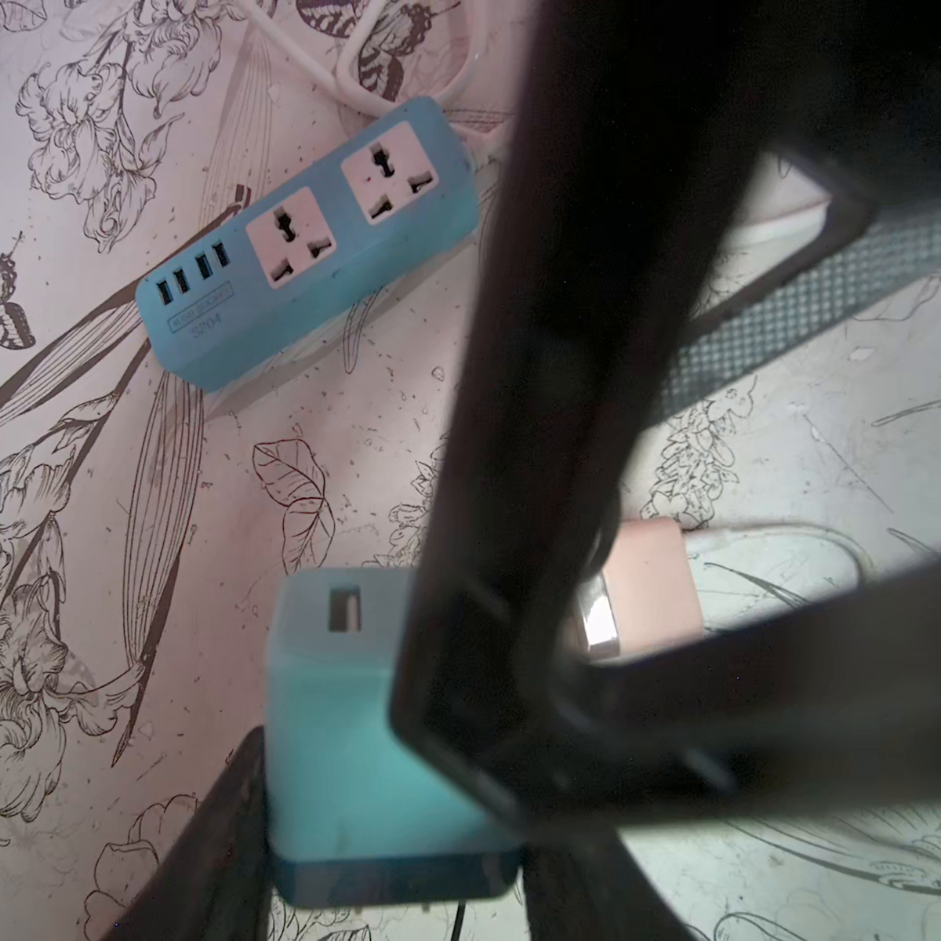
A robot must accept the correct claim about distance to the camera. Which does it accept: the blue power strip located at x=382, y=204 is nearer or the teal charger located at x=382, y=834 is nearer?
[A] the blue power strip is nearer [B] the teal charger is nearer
B
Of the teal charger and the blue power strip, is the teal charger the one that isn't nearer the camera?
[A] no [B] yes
A
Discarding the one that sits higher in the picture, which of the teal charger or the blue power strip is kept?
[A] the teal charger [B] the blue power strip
A
